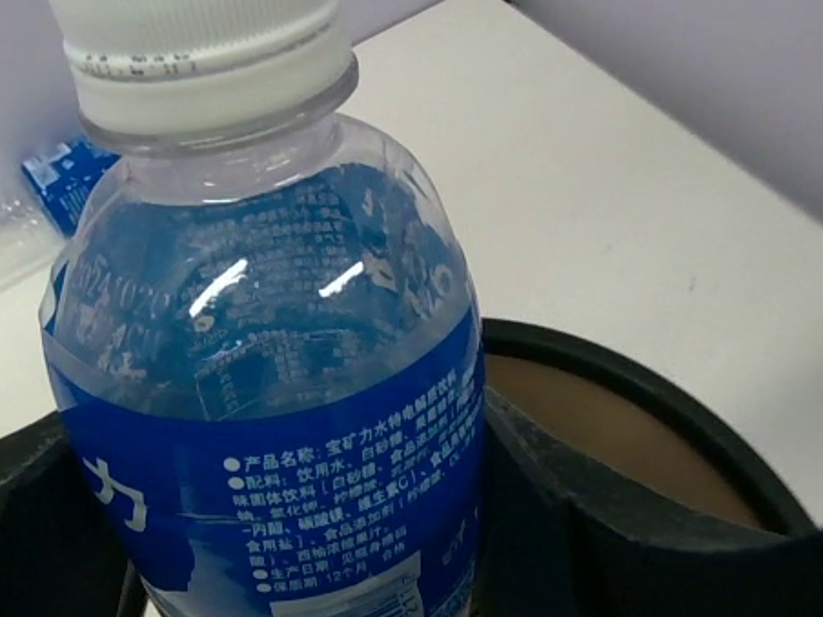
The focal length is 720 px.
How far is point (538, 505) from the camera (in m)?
0.089
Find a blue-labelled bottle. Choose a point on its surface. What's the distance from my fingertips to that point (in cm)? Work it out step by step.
Where the fingertips would meet: pixel (304, 396), depth ≈ 14.9 cm
Blue-labelled bottle: pixel (263, 317), depth ≈ 8.5 cm
Ahead = object depth - fingertip depth = 8.5 - 14.9 = -6.4 cm
Right of the fingertips ≈ -0.2 cm
Down from the fingertips ≈ -1.6 cm
Total distance = √(ahead² + right² + down²) = √((-6.4)² + (-0.2)² + (-1.6)²) = 6.6 cm
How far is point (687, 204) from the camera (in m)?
0.568
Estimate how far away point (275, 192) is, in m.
0.091
